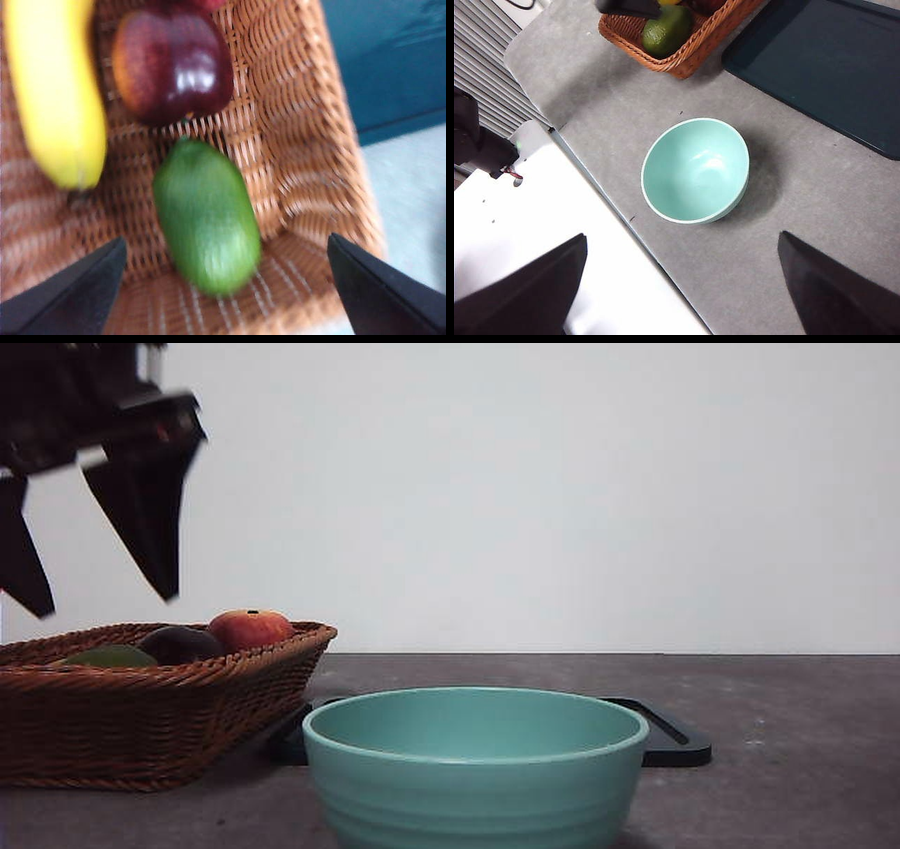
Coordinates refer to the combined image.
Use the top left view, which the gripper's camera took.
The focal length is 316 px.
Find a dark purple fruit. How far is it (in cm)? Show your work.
Position in the image: (174, 66)
Edge pixels: (114, 76), (228, 48)
Apparent span = sqrt((228 - 114)^2 + (76 - 48)^2) = 117 px
True span ≈ 6.1 cm
Depth = focal length * true span / apparent span = 316 * 6.1 / 117 = 16.5 cm
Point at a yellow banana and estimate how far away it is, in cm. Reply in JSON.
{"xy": [52, 91], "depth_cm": 16.2}
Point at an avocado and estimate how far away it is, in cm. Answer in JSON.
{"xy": [207, 216], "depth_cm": 15.5}
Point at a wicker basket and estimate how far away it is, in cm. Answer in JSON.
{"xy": [292, 125], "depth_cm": 19.1}
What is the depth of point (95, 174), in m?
0.175
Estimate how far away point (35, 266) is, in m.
0.166
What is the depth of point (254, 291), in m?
0.175
